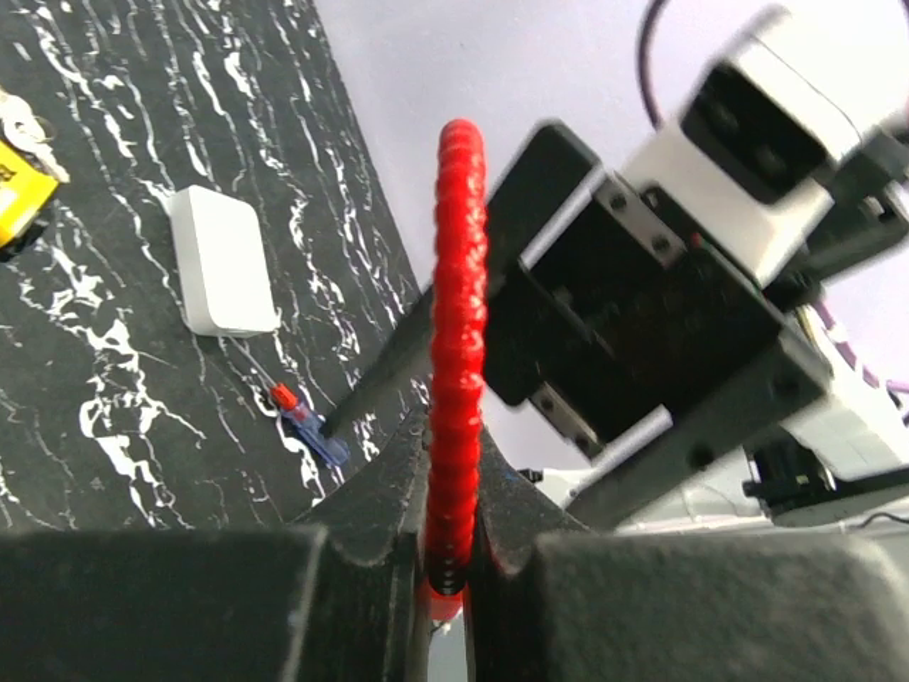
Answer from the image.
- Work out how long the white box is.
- Roughly 10.8 cm.
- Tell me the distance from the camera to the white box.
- Roughly 43.9 cm.
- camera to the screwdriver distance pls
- Roughly 50.2 cm.
